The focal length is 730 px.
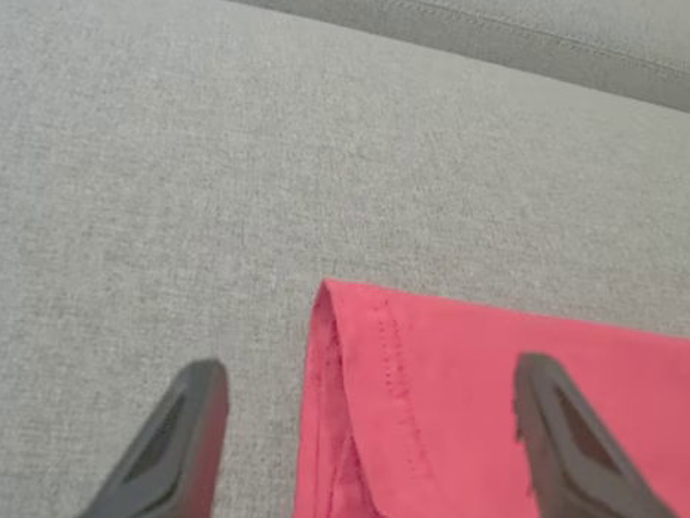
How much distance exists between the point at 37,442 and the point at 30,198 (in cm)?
8.7

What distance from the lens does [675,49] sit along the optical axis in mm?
616

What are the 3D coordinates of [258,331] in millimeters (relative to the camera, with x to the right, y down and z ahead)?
(-25, 21, 209)

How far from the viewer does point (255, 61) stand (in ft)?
1.087

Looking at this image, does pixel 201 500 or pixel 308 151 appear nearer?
pixel 201 500

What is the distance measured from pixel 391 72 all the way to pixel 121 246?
0.187 meters

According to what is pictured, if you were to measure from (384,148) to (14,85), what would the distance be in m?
0.139

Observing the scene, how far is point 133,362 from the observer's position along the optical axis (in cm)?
19.1

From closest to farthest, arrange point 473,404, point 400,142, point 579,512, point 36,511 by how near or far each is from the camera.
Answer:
1. point 579,512
2. point 36,511
3. point 473,404
4. point 400,142

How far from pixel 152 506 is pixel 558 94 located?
368mm

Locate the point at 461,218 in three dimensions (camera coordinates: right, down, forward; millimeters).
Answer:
(43, -15, 272)

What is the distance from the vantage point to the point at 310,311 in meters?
0.219

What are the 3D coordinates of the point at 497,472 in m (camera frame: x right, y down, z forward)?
(0.037, 0.053, 0.175)

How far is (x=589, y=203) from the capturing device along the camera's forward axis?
0.999 ft

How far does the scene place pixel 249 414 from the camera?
7.40 inches

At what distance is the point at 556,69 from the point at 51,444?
51.7cm

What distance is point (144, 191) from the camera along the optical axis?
0.241 meters

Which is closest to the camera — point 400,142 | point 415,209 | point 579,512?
point 579,512

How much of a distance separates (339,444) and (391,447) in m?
0.015

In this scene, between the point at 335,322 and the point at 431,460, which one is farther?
the point at 335,322

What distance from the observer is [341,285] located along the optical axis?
208 mm

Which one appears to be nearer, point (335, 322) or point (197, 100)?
point (335, 322)

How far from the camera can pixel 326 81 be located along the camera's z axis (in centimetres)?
33.1
